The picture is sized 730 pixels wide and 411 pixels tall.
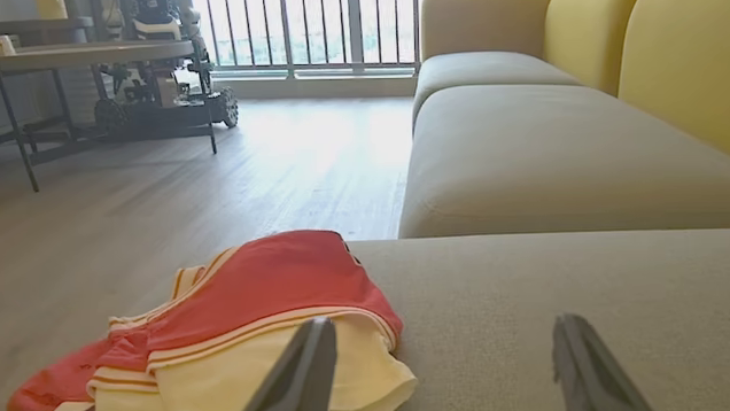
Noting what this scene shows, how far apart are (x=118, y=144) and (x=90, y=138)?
141 mm

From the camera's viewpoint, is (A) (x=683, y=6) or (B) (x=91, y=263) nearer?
(A) (x=683, y=6)

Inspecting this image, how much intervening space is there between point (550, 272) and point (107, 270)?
4.493ft

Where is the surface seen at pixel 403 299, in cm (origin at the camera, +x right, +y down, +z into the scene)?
(3.0, 7.3, 43.1)

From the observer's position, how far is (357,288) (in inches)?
15.41

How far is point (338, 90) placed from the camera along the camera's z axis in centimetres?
410.9

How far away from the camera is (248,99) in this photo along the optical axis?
13.685 ft

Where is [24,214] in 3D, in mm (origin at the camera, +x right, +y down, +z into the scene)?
(-1132, 37, 2030)

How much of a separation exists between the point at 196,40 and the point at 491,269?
2.926 m

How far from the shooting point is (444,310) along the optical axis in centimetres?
40.7

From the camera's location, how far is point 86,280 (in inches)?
58.34

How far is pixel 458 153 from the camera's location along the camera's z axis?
977 mm

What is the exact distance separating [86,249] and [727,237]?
64.88 inches

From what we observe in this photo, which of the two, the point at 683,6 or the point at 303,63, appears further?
the point at 303,63

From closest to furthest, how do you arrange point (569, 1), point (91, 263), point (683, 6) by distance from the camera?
point (683, 6) < point (91, 263) < point (569, 1)

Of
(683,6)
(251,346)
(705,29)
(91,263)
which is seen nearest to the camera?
(251,346)

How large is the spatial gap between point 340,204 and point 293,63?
8.714 ft

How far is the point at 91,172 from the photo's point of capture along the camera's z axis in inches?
97.70

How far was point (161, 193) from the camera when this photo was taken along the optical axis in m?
2.152

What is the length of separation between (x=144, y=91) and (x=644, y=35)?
253.7 cm

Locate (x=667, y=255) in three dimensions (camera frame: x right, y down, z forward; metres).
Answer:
(0.265, 0.042, 0.462)

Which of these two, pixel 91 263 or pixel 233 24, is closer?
pixel 91 263

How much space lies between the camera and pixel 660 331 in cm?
34.9
